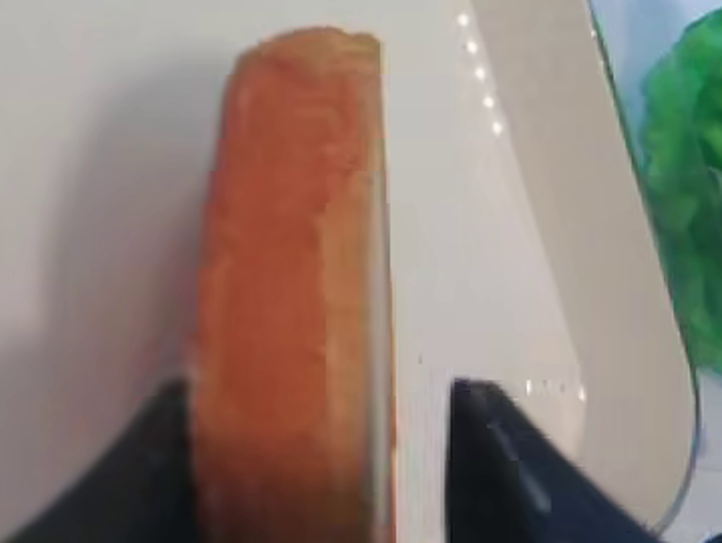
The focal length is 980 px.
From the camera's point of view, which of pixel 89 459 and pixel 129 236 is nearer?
pixel 89 459

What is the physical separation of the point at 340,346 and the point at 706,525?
0.115ft

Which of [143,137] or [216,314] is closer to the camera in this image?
[216,314]

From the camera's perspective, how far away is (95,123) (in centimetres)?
16.3

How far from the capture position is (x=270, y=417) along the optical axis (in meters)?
0.10

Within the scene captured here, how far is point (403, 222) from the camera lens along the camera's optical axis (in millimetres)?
210

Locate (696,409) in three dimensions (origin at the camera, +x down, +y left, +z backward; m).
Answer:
(0.032, -0.080, -0.242)

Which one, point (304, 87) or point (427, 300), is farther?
point (427, 300)

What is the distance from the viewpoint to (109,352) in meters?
0.17

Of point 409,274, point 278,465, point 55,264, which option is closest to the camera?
point 278,465

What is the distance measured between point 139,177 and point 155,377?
0.03 m

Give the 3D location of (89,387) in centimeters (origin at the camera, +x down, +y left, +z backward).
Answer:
(1.9, 4.4, -16.2)

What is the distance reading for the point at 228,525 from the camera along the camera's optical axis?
0.10 meters

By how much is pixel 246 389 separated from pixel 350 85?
3.4 centimetres

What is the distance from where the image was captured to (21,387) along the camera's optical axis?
0.508 ft

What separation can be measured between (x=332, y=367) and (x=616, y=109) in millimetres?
153

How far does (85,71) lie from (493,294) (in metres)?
0.11

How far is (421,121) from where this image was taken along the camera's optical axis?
216 millimetres

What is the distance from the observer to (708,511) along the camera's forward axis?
0.09m

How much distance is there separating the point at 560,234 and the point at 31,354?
13.4 centimetres

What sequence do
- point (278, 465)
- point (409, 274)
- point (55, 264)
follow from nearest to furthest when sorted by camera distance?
point (278, 465) → point (55, 264) → point (409, 274)

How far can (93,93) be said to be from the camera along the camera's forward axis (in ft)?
0.53

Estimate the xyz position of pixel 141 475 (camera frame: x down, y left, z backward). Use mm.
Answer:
(20, 21, -96)
